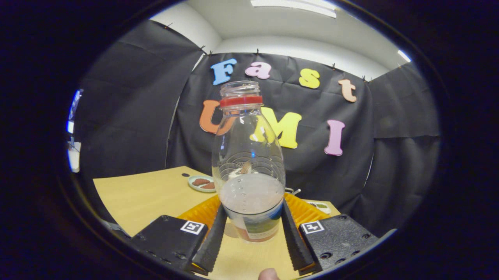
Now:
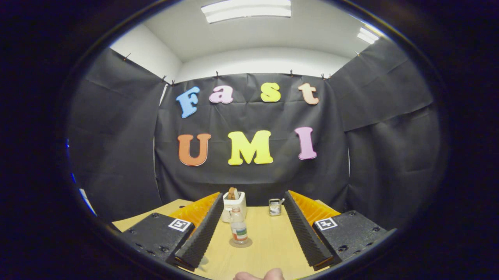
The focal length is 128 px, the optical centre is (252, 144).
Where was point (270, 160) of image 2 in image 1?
[294, 145]
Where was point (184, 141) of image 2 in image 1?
[209, 107]
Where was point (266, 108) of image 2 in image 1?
[302, 92]
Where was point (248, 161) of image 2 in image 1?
[270, 141]
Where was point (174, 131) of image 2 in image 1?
[201, 95]
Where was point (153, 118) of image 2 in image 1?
[183, 81]
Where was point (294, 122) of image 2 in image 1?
[327, 113]
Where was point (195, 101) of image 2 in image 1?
[230, 71]
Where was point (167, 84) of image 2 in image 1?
[204, 53]
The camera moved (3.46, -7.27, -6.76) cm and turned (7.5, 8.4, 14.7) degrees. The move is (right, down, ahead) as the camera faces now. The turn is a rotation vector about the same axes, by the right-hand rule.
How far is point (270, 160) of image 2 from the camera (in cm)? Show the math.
Same point in image 1: (294, 145)
Lens distortion: small
Without the rotation = (294, 145) rotated by (-7.5, -8.4, -14.7) degrees = (275, 153)
Parallax in y = 153 − 160 = -7 px, too small to triangulate
Estimated depth ≈ 95.1 cm
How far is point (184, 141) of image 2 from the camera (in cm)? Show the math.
Same point in image 1: (209, 107)
Lens distortion: too large to triangulate
Estimated depth ≈ 105.7 cm
